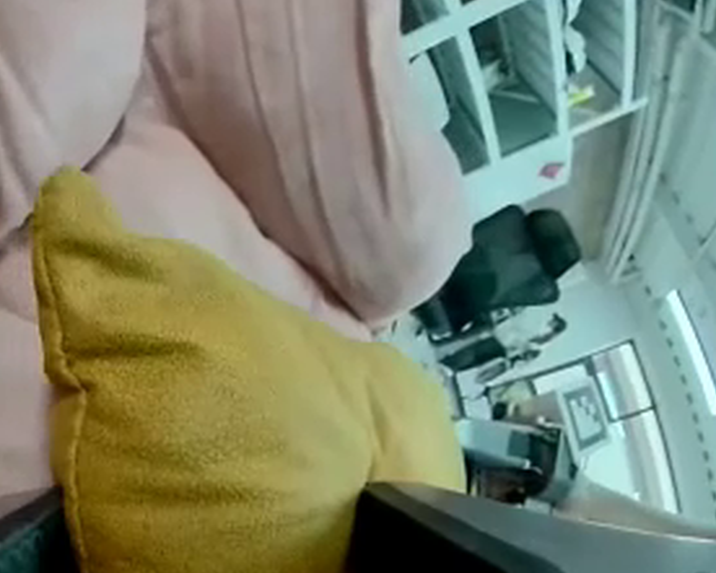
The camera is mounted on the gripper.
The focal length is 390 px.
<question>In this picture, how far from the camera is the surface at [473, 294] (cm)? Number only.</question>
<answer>191.7</answer>
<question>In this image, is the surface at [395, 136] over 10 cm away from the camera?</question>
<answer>yes</answer>
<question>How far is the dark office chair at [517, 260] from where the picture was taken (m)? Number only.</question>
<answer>1.958</answer>
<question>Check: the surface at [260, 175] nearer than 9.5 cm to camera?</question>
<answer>no</answer>
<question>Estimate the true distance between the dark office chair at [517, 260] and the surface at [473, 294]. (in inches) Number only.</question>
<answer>11.0</answer>
